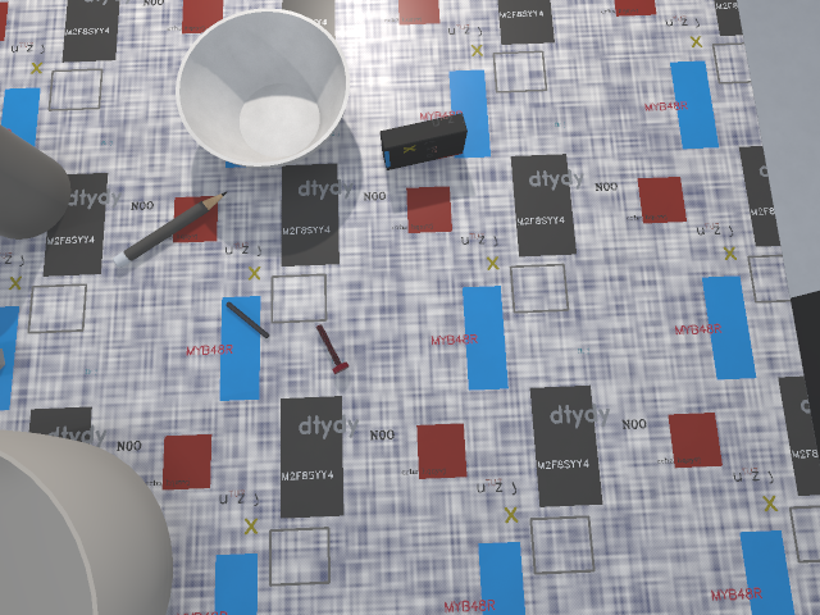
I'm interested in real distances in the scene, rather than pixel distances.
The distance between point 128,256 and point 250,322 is 0.125 meters.
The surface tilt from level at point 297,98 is 0°.
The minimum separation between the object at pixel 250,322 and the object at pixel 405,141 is 0.185 meters.
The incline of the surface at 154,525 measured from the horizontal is 79°.
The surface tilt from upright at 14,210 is 0°.
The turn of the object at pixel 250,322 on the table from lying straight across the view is 38°.
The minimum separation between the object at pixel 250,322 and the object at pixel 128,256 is 0.082 meters.
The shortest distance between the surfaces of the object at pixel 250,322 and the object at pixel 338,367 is 0.042 meters.
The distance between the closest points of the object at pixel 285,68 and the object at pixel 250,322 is 0.118 meters.
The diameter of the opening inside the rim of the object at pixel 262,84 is 0.141 meters.
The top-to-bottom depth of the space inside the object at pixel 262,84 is 0.054 meters.
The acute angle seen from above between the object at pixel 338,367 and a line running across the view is 61°.
